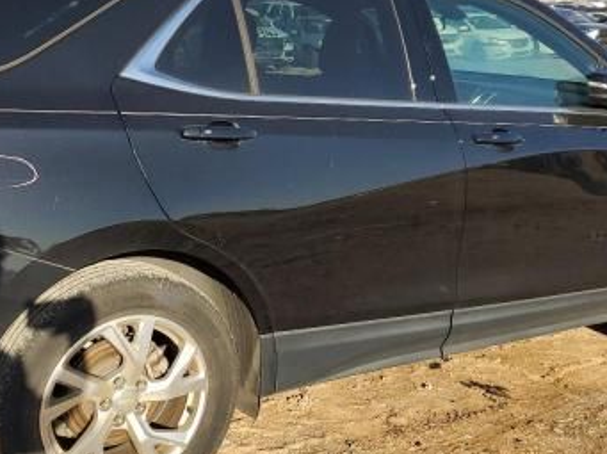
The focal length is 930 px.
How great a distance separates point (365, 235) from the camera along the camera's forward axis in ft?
10.5

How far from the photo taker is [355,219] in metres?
3.16

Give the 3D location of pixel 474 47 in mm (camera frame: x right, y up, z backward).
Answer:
(699, 739, -3828)

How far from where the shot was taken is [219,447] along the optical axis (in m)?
3.30

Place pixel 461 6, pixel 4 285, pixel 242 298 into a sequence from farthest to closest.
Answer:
1. pixel 461 6
2. pixel 242 298
3. pixel 4 285

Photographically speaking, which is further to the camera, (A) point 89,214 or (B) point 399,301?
(B) point 399,301

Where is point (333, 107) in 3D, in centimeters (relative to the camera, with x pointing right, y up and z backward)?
(10, 41, -319)

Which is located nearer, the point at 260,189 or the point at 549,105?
the point at 260,189

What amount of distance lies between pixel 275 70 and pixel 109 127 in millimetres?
676

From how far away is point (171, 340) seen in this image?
2.94 m

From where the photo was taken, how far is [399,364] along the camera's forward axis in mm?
3519

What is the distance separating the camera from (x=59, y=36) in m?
2.75

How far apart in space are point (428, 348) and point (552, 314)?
65 centimetres

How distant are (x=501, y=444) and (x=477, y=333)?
42 centimetres

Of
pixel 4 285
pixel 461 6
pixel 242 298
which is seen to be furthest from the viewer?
pixel 461 6

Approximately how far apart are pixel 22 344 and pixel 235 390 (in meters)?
0.76

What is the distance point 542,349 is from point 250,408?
1960 millimetres

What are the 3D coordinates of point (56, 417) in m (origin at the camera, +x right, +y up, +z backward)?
(-0.74, -0.57, -2.77)

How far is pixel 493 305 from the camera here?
12.0 ft

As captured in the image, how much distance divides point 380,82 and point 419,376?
149cm

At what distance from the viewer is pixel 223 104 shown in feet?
9.72

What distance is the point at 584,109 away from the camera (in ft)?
12.7
